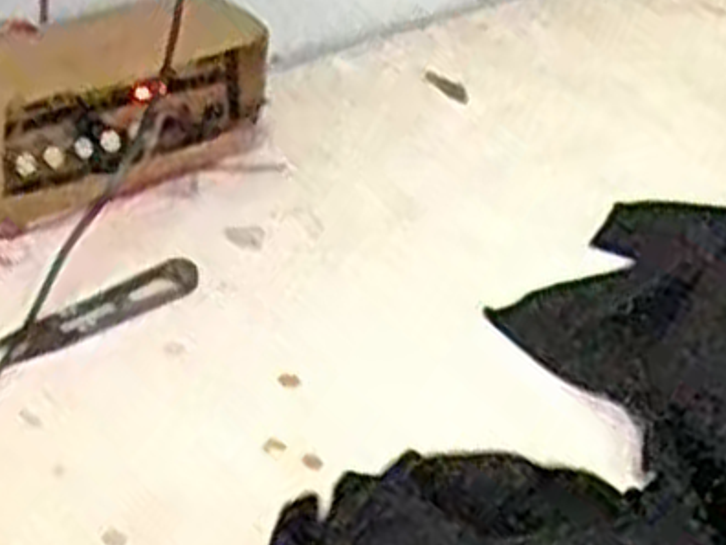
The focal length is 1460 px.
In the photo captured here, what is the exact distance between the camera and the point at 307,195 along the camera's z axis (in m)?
0.793

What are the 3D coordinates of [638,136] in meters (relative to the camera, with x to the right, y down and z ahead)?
(0.164, -0.081, 0.905)

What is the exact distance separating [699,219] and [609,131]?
5.49 inches

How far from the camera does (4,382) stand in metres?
0.636

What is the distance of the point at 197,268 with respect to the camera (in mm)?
724

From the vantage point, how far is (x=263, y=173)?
810 millimetres

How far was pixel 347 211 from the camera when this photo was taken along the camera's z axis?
30.89 inches

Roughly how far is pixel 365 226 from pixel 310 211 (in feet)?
0.101

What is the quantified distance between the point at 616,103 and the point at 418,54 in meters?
0.130

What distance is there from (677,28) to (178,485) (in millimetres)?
593

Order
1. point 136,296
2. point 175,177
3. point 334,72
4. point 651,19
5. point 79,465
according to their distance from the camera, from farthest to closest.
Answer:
point 651,19 → point 334,72 → point 175,177 → point 136,296 → point 79,465

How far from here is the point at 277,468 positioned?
2.036 ft

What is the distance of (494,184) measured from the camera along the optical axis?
82.6 cm

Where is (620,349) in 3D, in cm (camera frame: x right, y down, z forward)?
(12.1, 3.7, 71.1)

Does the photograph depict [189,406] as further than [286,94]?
No

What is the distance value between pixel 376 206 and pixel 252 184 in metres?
0.069

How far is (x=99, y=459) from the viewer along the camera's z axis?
2.024 feet

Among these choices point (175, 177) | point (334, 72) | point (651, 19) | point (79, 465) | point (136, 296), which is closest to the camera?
point (79, 465)

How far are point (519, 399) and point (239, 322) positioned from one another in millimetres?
137

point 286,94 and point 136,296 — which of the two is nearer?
point 136,296

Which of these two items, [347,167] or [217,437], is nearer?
[217,437]

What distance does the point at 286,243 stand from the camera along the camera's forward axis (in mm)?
759

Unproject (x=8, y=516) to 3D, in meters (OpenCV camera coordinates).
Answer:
(-0.144, 0.099, 0.578)
